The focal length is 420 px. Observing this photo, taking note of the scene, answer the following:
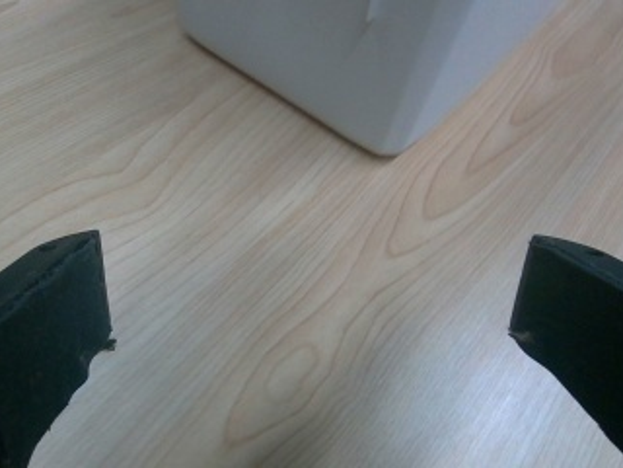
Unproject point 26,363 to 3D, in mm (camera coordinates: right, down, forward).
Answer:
(-44, 20, 61)

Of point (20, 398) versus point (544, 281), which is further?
point (544, 281)

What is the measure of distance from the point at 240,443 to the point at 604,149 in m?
0.228

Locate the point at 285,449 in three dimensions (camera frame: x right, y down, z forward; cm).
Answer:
(-0.9, 7.1, 13.9)

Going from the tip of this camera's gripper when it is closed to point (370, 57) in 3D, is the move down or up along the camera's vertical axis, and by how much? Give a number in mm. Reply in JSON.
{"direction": "up", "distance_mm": 76}

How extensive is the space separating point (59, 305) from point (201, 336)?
8.9 cm

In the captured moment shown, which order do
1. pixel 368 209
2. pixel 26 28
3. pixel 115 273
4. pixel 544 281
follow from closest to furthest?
pixel 544 281 < pixel 115 273 < pixel 368 209 < pixel 26 28

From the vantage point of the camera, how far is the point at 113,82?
22.1cm

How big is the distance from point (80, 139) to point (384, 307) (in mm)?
164

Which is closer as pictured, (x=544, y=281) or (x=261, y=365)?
(x=544, y=281)

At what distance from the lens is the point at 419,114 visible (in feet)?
0.622

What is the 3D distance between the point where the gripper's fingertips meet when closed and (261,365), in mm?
60

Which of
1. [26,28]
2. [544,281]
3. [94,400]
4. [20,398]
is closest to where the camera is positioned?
[20,398]

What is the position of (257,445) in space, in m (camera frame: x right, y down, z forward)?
(-0.018, 0.070, 0.138)

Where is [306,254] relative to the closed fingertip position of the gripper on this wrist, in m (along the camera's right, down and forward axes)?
(-0.001, 0.002, 0.066)

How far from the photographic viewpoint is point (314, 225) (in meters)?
0.188

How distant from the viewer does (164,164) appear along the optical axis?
195 mm

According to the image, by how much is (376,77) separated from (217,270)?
10.2 centimetres

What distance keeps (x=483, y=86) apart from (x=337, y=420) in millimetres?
203

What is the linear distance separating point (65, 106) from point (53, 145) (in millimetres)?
28

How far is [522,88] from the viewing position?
0.253 m

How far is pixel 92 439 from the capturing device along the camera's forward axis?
13.1 cm

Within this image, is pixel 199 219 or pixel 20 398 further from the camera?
pixel 199 219

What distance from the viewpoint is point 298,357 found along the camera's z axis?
156mm

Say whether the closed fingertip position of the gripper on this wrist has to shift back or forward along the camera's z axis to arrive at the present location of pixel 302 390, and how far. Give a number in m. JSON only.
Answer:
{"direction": "forward", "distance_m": 0.037}

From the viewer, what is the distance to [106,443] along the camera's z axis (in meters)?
0.131

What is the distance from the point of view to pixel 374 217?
194 millimetres
